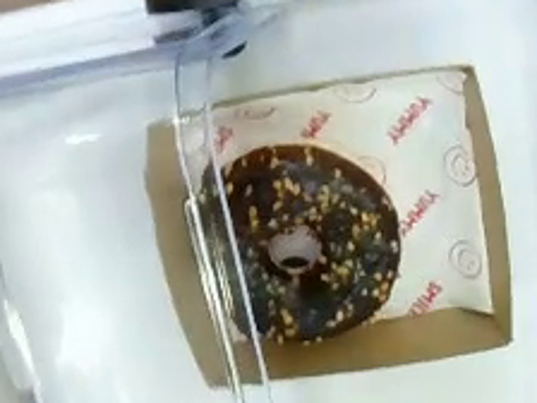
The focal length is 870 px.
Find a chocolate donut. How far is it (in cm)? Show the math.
Position in the image: (317, 224)
Endpoints: (296, 144), (340, 333)
Size in pixels = sqrt((340 - 296)^2 + (333 - 144)^2) = 194 px
Physical size ≈ 8.8 cm
Distance from the camera = focal length * physical size / size in pixels = 870 * 8.8 / 194 = 39.5 cm
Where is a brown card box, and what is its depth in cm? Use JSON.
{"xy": [449, 332], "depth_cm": 39.5}
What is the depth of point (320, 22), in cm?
35.4
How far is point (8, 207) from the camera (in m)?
0.397
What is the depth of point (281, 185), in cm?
36.4
